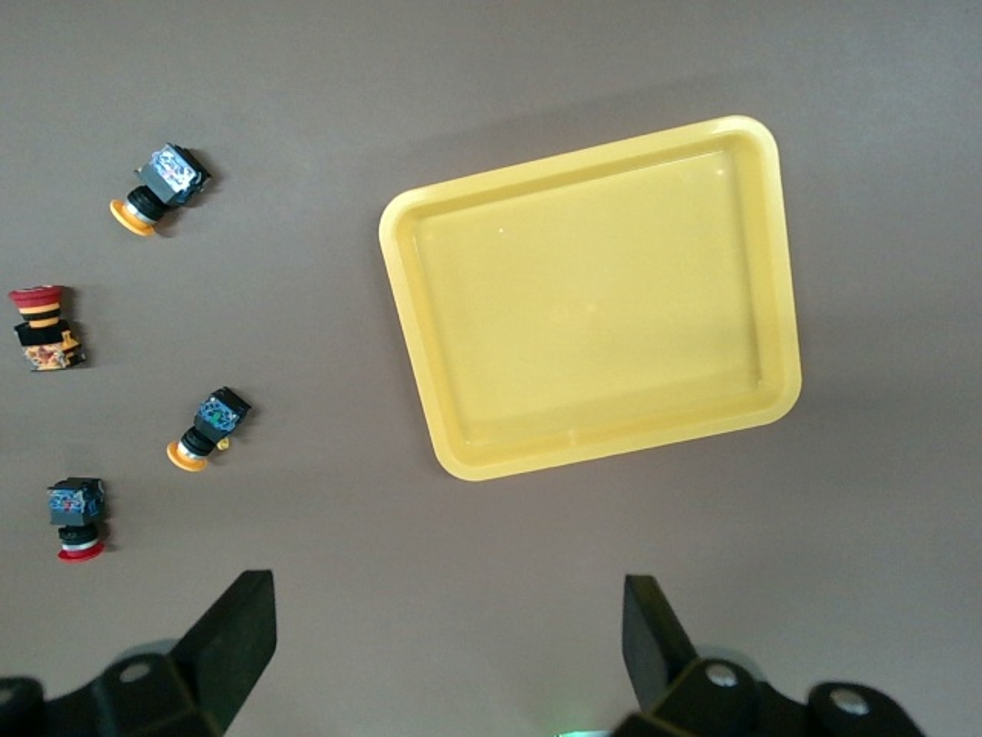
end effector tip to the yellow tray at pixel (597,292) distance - 15.9in.
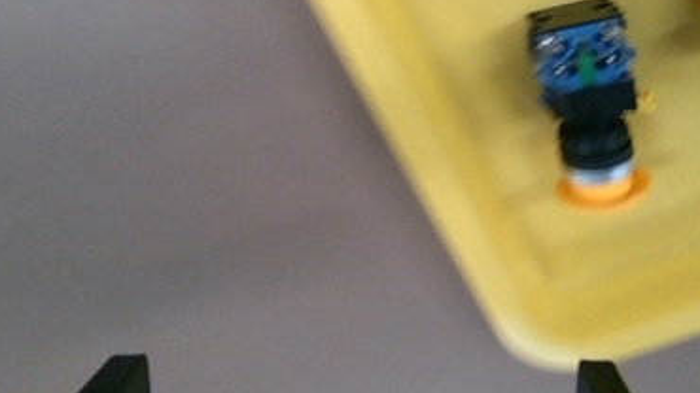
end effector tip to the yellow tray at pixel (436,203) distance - 5.1in.
